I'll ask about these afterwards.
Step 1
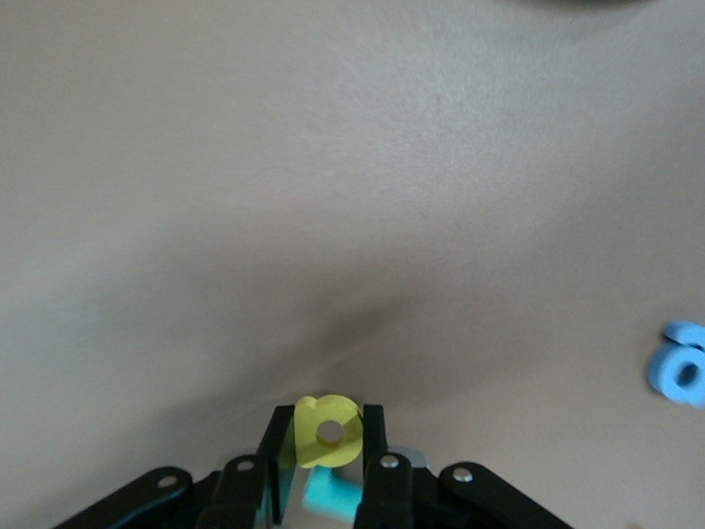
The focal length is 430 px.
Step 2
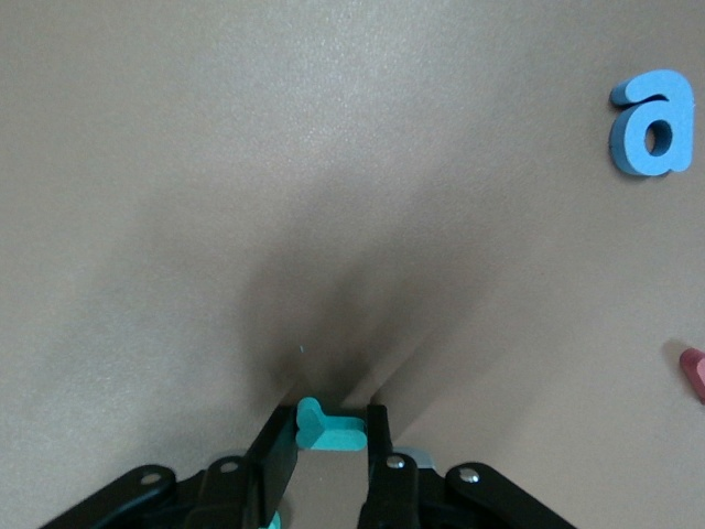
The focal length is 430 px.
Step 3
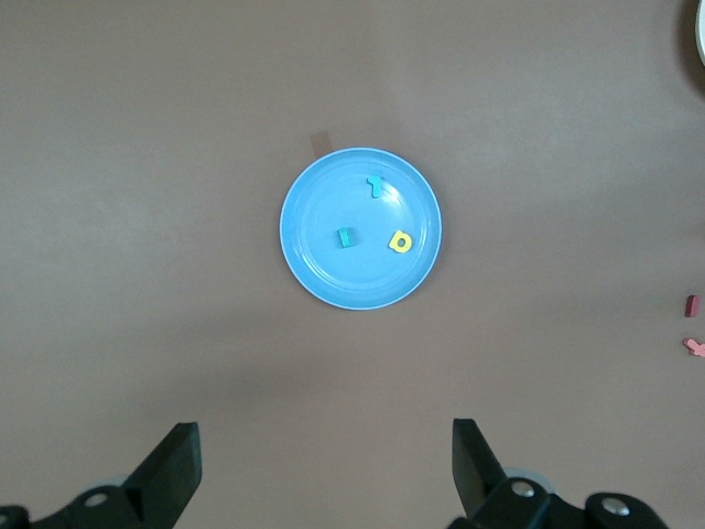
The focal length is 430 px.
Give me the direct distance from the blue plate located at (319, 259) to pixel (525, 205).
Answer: 26.8 centimetres or so.
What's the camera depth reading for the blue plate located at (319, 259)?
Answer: 54.5 centimetres or so.
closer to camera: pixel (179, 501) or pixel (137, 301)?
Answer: Pixel (179, 501) is closer to the camera.
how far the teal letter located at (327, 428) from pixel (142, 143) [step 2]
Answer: The distance is about 11.2 centimetres.
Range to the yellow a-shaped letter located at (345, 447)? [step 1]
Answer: I'd say 15.6 centimetres.
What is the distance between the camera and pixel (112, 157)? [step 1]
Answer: 15.8 centimetres from the camera.
